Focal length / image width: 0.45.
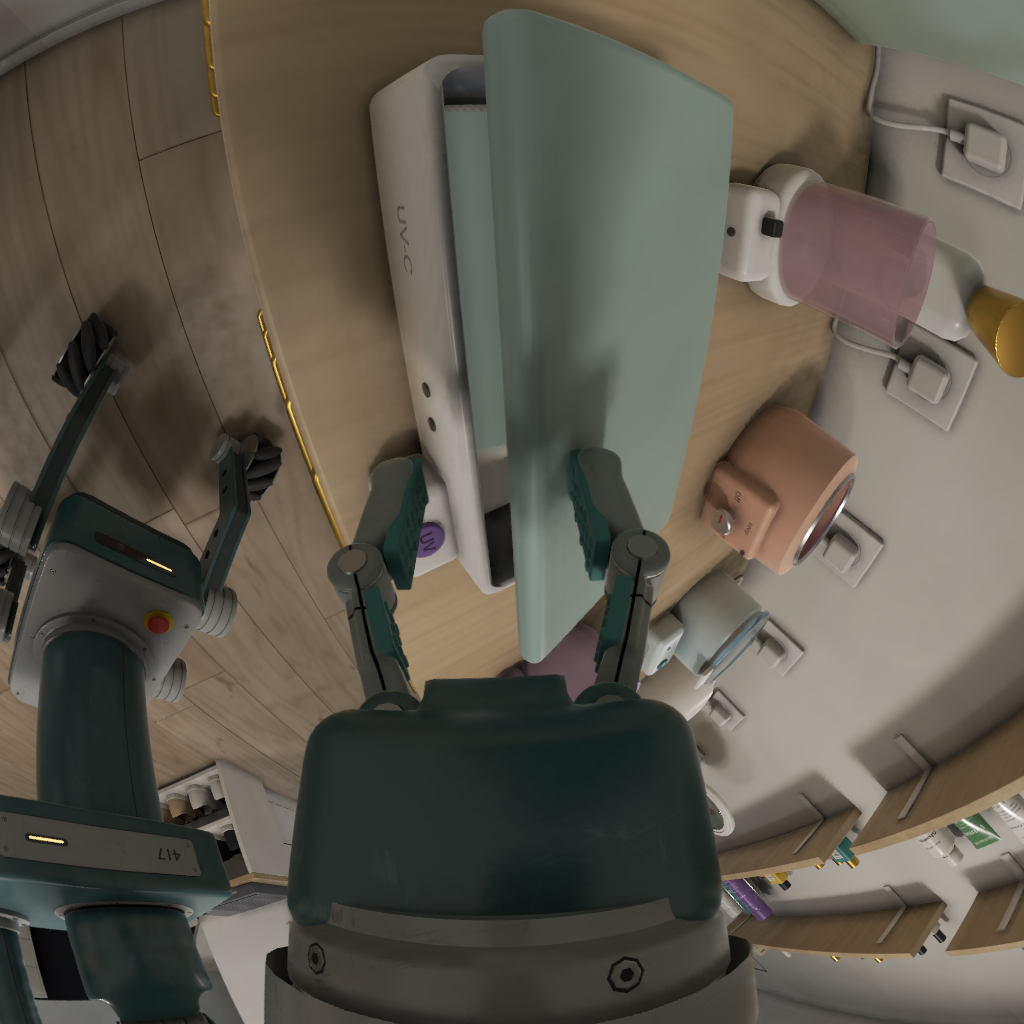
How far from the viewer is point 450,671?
33.6cm

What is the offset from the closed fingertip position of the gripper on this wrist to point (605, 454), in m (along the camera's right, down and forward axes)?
(0.028, -0.011, -0.003)

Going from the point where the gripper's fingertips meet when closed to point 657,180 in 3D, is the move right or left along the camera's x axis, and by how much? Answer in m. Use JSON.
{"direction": "right", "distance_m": 0.042}

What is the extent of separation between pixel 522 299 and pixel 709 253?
98 mm

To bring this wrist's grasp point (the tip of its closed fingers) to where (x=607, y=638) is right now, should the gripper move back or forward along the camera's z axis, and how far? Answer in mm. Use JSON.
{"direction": "back", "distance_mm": 40}

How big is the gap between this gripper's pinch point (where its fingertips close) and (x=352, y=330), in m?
0.09

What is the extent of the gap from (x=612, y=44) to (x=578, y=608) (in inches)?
7.49

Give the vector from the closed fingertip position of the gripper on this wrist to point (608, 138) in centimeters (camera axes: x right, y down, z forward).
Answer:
(2.5, -7.5, -4.7)

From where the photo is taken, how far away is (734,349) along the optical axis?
0.975 ft

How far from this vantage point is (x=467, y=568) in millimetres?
215

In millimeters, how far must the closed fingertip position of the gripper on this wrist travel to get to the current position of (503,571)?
104

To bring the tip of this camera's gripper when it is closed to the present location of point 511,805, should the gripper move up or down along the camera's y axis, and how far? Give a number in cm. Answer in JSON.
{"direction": "down", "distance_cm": 4.0}

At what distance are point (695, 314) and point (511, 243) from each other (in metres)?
0.10

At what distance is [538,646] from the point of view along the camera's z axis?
0.17 m

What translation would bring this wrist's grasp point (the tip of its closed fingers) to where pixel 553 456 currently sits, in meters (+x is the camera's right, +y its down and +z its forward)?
(0.015, -0.010, -0.004)

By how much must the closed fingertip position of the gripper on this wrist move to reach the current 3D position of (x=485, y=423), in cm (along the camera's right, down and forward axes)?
(-0.8, -3.7, 8.8)

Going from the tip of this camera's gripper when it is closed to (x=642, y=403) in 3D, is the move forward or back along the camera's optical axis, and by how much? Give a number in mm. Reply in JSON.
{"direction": "forward", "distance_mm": 24}

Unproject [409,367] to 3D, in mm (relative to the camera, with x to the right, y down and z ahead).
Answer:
(-40, -56, 168)

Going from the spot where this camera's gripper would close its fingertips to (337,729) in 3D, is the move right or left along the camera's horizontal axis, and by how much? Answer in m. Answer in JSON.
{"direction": "left", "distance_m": 0.020}

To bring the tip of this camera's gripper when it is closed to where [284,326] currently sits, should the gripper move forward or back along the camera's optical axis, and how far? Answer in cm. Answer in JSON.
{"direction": "forward", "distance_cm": 1.9}
